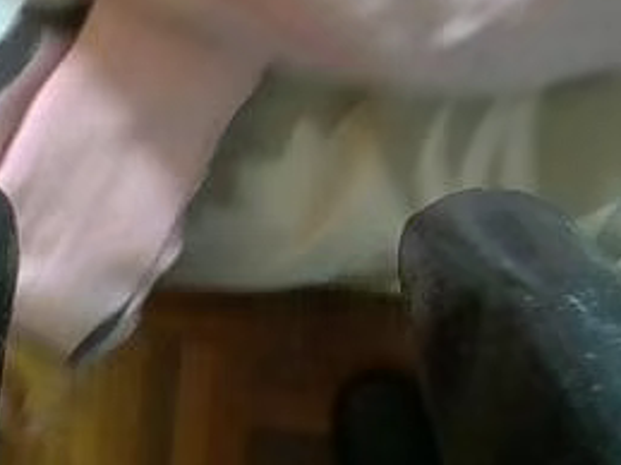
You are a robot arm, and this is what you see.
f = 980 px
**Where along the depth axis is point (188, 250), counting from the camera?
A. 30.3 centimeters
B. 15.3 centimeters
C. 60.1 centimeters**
A. 30.3 centimeters

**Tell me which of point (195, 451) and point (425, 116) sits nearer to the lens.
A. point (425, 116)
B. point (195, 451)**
A. point (425, 116)

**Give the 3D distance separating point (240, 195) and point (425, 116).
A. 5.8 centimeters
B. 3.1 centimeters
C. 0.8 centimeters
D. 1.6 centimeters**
A. 5.8 centimeters

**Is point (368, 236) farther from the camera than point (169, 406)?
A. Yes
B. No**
B. No

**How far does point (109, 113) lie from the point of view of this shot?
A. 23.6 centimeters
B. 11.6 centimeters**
A. 23.6 centimeters

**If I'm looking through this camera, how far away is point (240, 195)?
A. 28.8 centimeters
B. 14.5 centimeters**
A. 28.8 centimeters

